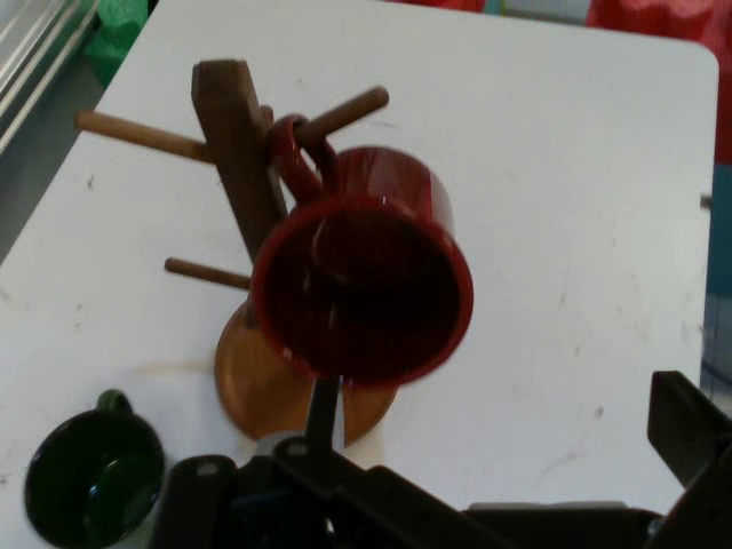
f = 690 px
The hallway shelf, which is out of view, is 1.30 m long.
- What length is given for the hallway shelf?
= 1.30 m
- The green mug located at <95, 478> is it farther from camera than the spot at <95, 178>?
= nope
- How long would a straight line from the red mug located at <364, 292> to the green mug located at <95, 478> be? Give it in centimetres. Roughly is fine. Just the number.
= 27
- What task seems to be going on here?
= Handling mugs at a mug tree
- Check whether the distance from the camera to the spot at <606, 313> exceeds 100 cm.
= nope
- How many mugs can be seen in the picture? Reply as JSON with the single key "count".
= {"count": 2}
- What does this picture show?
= A red mug hangs by its handle on a wooden mug tree on a white table, with a green mug nearby and a black gripper at the bottom edge.
- Checking: how far is the red mug located at <364, 292> from my camera right now? Give it in centimetres. Roughly is fine. Just the number.
= 39
